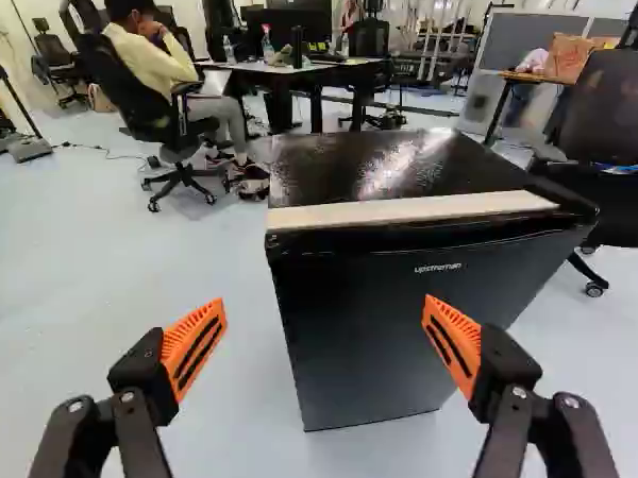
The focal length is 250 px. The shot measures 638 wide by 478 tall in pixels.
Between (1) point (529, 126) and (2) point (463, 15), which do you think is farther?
(2) point (463, 15)

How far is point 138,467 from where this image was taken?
0.08m

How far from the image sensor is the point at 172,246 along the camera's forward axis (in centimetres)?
158.0

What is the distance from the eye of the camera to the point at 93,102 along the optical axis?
4.92 meters

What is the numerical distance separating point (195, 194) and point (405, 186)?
2093mm

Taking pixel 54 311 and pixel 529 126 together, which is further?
pixel 529 126

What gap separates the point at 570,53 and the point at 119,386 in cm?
308.4

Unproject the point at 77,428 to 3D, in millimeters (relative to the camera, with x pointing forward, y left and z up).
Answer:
(90, 90, -71)

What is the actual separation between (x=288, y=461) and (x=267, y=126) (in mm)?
3773

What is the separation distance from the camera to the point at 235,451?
760 millimetres

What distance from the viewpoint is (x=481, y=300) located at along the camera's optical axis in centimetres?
42.4

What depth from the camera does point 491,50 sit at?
2548 mm

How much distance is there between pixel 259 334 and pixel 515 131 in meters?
3.49

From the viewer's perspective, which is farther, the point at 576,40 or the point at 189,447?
the point at 576,40

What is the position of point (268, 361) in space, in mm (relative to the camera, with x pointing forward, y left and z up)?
(988, 199, -487)

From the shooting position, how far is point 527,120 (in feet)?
8.97

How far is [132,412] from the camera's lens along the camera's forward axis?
96 millimetres

